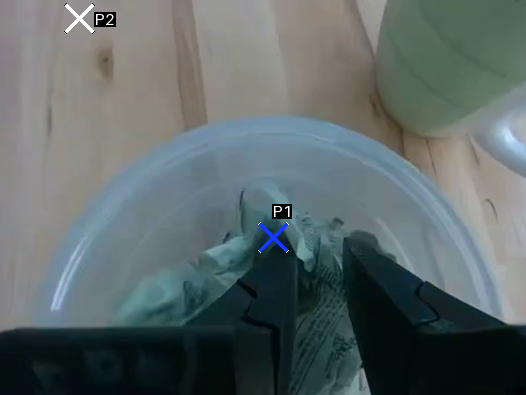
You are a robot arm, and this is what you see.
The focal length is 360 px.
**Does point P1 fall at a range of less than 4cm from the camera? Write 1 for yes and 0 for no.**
0

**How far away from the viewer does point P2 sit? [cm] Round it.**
20

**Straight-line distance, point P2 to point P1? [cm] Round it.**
18

